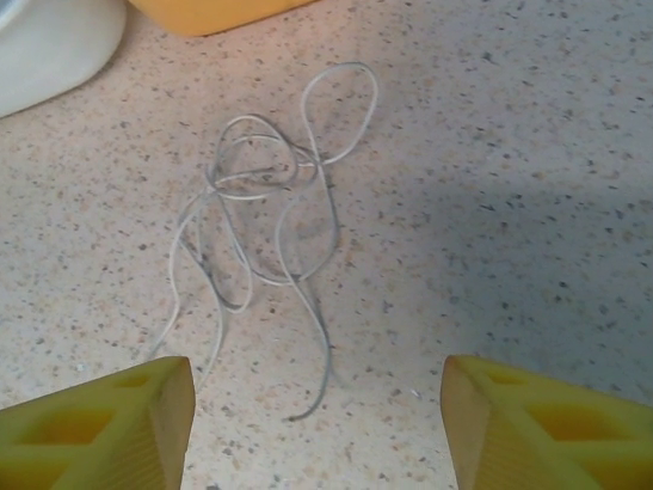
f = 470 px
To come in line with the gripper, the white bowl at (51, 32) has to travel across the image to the right.
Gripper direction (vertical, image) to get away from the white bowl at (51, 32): down.
